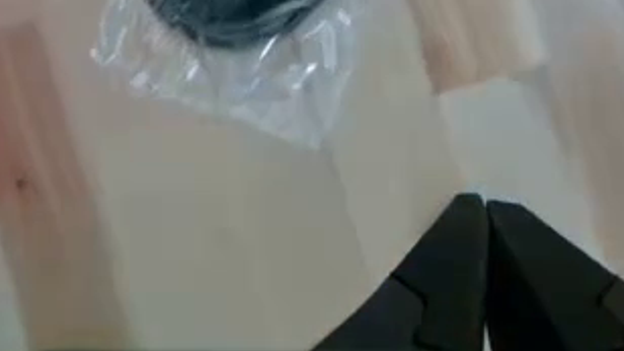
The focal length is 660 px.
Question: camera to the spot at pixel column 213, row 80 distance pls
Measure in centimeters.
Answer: It's roughly 25.6 centimeters from the lens.

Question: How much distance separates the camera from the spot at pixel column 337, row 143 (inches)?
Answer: About 9.8 inches.

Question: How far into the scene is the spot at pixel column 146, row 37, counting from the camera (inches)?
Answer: The depth is 10.2 inches.

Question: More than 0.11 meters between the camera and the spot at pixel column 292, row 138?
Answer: yep

